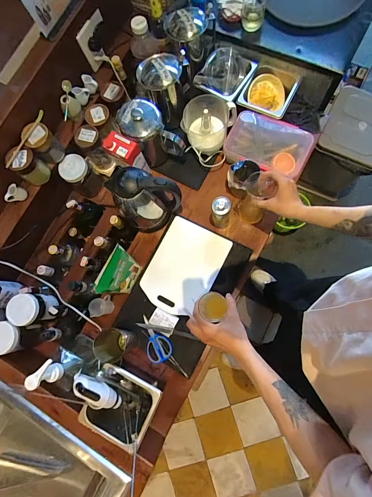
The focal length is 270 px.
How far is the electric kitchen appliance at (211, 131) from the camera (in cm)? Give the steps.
Opposite edges: (220, 97), (201, 164)
Physical size ≈ 23.4 cm
Size in pixels = √((220 − 201)² + (164 − 97)²) = 70 px
Depth = focal length × physical size / size in pixels = 270 × 23.4 / 70 = 90.3 cm
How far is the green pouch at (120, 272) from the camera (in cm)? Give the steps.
Opposite edges: (123, 248), (96, 294)
Physical size ≈ 15.9 cm
Size in pixels = √((123 − 96)² + (294 − 248)²) = 53 px
Depth = focal length × physical size / size in pixels = 270 × 15.9 / 53 = 81.0 cm
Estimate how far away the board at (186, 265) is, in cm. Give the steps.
Opposite edges: (205, 228), (161, 310)
Physical size ≈ 30.4 cm
Size in pixels = √((205 − 161)² + (310 − 228)²) = 93 px
Depth = focal length × physical size / size in pixels = 270 × 30.4 / 93 = 88.3 cm
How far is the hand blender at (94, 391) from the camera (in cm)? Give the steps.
Opposite edges: (74, 375), (118, 408)
Physical size ≈ 13.9 cm
Size in pixels = √((118 − 74)² + (408 − 375)²) = 55 px
Depth = focal length × physical size / size in pixels = 270 × 13.9 / 55 = 68.2 cm
